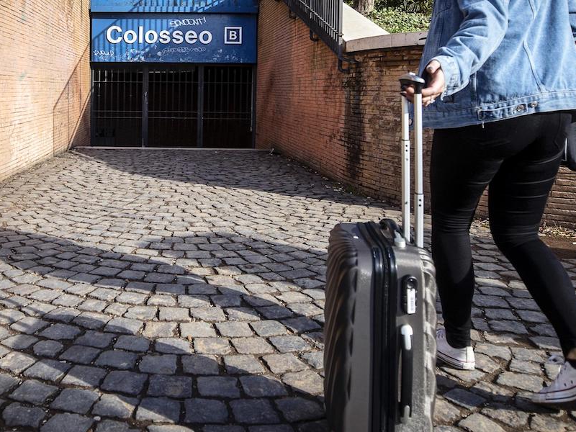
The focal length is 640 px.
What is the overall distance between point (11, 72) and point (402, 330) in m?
9.38

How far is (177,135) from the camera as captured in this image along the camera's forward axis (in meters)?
19.9

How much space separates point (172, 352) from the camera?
3.20 metres

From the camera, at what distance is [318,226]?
22.0 ft

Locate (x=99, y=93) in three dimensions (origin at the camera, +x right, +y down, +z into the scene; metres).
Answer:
(-5.31, -3.45, 18.17)

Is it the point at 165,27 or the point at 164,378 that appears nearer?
the point at 164,378

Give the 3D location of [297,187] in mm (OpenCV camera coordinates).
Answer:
(149, -430, 9656)

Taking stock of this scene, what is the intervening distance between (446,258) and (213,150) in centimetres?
1328

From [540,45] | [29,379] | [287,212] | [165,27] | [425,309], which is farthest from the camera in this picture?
[165,27]

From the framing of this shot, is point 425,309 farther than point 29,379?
No

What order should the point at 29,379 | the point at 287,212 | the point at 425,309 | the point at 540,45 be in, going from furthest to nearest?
the point at 287,212 → the point at 29,379 → the point at 540,45 → the point at 425,309

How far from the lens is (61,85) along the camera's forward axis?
1388 cm

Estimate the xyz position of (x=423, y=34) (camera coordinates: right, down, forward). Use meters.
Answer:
(1.62, -2.17, 7.61)

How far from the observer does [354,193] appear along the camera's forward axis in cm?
924

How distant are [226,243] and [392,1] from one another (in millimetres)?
13587

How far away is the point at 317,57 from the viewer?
11240 millimetres

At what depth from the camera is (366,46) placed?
8765mm

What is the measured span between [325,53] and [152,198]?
4298mm

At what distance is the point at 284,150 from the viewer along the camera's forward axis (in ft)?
47.0

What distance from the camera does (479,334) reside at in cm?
350

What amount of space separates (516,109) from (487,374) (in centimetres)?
130

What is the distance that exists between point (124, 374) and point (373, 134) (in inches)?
256

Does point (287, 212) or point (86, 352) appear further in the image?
point (287, 212)
